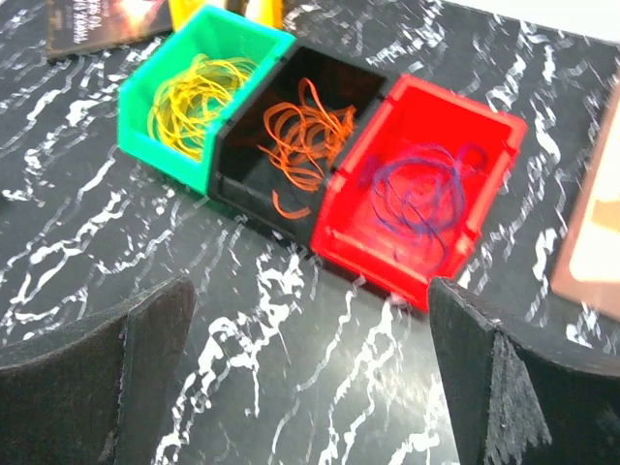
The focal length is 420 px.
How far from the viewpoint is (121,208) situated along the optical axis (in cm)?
46.0

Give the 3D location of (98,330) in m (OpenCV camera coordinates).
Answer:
(-0.046, 0.022, 0.094)

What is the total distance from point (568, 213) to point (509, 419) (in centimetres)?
39.6

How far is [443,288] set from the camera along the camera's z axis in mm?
123

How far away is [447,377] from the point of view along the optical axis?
10.5 cm

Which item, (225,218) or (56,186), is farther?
(56,186)

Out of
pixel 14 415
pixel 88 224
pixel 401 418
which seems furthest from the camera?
pixel 88 224

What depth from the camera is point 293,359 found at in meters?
0.370

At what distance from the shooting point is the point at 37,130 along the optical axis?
52.5cm

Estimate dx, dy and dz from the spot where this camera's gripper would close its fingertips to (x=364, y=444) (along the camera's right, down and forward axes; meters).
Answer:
(0.045, 0.151, 0.184)

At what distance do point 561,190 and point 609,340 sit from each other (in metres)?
0.150

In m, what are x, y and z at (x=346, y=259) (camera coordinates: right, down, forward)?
(0.032, 0.023, 0.366)

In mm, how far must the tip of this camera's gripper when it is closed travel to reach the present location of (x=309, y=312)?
243

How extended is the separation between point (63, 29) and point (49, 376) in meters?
0.670

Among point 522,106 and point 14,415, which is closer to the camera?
point 14,415

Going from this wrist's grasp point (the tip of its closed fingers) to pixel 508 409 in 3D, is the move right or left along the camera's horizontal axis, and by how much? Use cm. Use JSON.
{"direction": "right", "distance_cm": 3.5}

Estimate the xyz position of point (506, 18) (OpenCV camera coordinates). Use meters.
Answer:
(0.249, -0.271, 0.519)

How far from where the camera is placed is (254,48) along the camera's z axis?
1.535ft

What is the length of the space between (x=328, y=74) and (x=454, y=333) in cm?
38.6

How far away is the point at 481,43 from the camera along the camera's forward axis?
50.6 centimetres

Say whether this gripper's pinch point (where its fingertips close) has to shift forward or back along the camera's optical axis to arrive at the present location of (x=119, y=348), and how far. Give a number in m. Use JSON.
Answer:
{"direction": "back", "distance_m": 0.060}

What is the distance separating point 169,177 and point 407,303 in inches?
11.38

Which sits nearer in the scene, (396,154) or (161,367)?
(161,367)

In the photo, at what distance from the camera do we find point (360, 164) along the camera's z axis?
365 millimetres

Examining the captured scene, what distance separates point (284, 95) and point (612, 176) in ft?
1.069

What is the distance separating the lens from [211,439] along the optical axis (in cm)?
34.9

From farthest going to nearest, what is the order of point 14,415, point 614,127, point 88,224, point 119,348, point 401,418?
point 88,224
point 614,127
point 401,418
point 119,348
point 14,415
